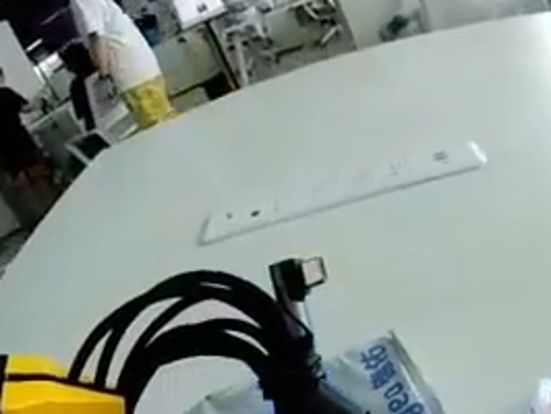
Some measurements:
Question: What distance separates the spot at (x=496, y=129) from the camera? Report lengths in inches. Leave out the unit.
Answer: 16.8

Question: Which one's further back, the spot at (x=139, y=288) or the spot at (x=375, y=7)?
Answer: spot at (x=375, y=7)

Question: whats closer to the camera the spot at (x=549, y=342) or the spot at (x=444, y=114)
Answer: spot at (x=549, y=342)

